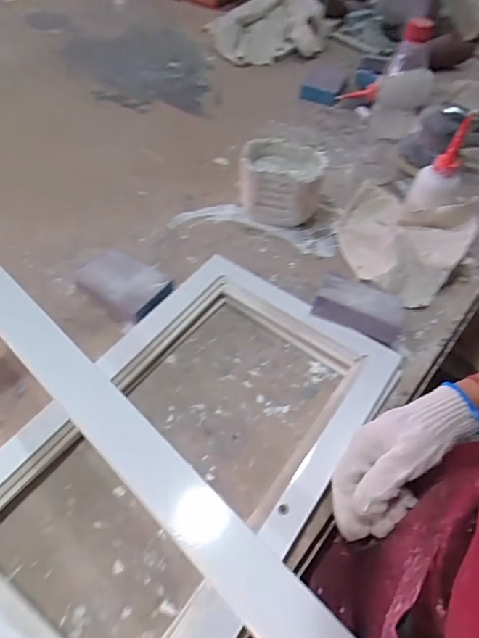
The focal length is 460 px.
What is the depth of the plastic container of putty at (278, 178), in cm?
64.8
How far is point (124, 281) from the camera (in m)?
0.54
